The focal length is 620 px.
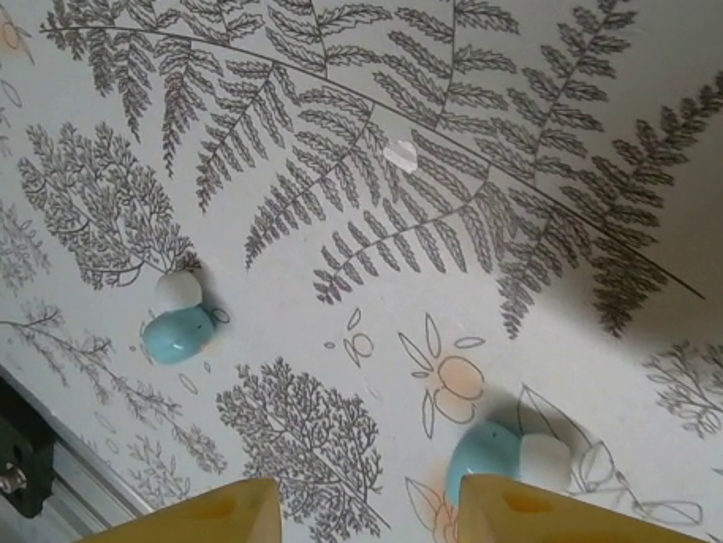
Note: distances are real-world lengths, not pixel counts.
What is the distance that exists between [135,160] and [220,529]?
11.4 cm

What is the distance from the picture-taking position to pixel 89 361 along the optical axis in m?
0.218

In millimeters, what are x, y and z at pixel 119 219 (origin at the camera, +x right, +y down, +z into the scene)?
(-69, -15, 175)

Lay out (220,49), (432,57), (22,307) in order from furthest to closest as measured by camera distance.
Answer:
1. (22,307)
2. (220,49)
3. (432,57)

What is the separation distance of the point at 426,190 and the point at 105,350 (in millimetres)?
141

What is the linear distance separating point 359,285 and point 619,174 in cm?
6.0

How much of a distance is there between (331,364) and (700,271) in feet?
0.279

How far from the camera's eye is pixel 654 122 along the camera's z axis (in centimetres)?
9.3

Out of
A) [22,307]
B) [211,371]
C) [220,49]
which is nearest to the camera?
[220,49]

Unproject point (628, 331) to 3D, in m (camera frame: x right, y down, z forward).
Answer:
(0.047, 0.011, 0.108)

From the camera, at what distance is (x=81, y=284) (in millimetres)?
200

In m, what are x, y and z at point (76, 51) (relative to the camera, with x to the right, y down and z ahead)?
(-0.073, -0.056, 0.156)

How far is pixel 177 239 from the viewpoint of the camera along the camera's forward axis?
0.539ft

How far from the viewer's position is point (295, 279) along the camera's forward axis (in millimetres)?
147

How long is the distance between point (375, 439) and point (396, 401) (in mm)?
15

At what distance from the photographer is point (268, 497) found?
0.084m

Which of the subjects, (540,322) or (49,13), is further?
(49,13)

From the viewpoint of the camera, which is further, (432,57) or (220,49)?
(220,49)

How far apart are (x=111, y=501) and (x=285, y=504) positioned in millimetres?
111

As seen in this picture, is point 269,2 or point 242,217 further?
point 242,217

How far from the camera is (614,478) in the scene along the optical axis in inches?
4.78

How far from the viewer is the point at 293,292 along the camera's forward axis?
0.489 ft

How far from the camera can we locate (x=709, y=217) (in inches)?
3.69
